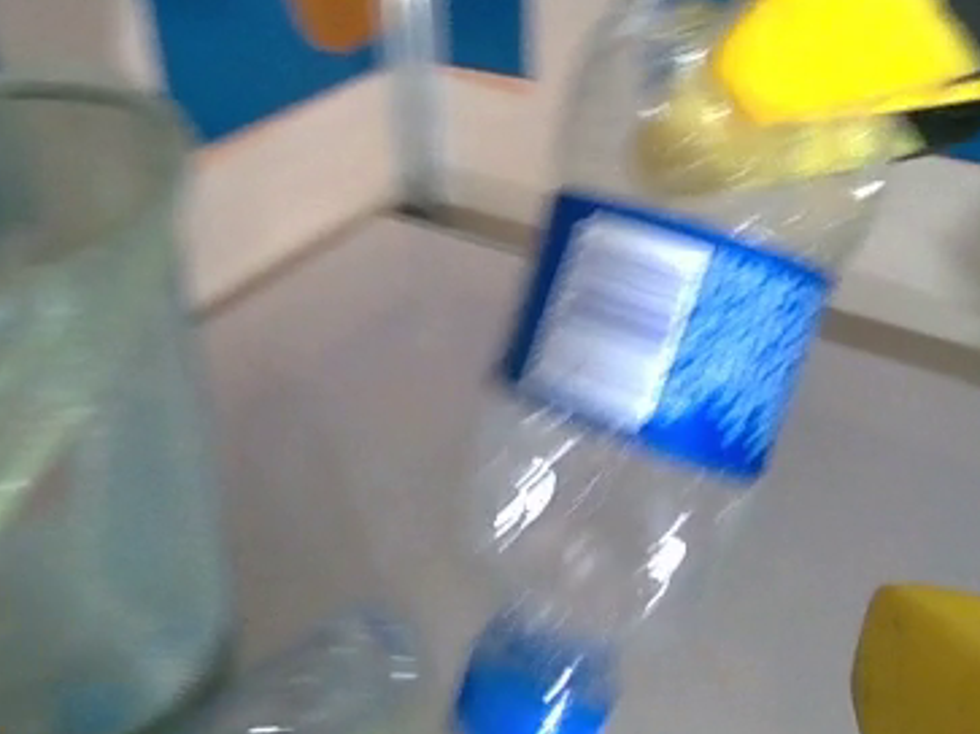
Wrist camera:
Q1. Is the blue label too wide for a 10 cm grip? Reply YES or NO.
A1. NO

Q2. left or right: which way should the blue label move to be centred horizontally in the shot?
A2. Left

